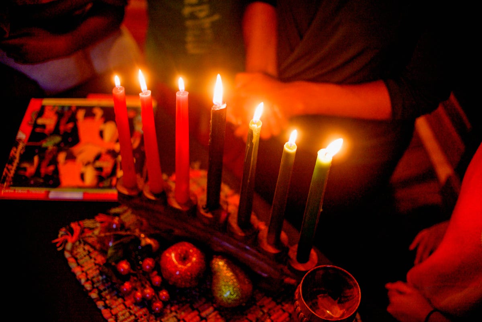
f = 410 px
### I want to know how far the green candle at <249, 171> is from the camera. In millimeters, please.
611 mm

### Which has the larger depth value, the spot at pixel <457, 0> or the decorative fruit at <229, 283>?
the spot at pixel <457, 0>

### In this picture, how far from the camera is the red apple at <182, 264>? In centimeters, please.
68.1 cm

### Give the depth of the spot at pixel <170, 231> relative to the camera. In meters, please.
0.733 m

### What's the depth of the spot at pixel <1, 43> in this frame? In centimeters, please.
100.3 cm

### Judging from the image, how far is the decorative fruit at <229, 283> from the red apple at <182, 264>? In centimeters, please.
8.4 cm

